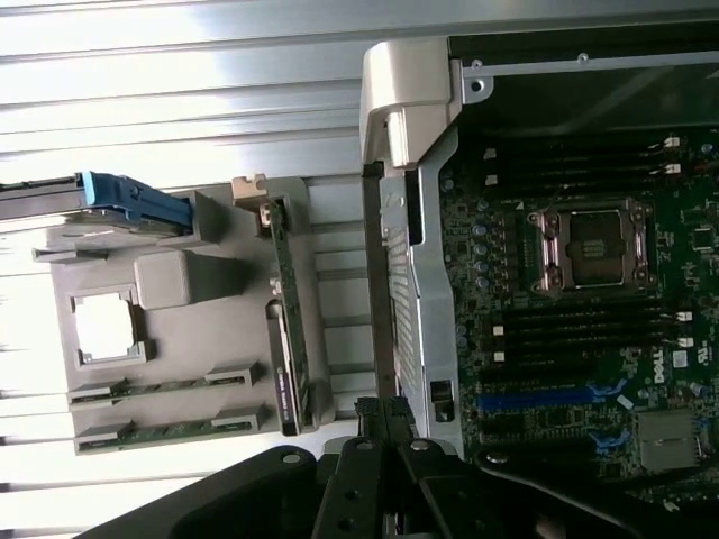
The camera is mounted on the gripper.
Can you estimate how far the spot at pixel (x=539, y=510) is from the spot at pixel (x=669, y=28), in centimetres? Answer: approximately 23.0 cm
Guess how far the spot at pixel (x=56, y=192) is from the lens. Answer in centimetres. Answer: approximately 21.5 cm
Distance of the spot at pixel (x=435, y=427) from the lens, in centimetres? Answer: approximately 20.3 cm
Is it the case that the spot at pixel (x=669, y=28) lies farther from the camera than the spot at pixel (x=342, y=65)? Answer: no
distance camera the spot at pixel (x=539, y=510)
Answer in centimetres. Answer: approximately 8.8 cm
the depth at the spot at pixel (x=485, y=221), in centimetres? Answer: approximately 35.2 cm
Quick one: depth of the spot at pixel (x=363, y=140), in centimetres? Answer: approximately 27.0 cm
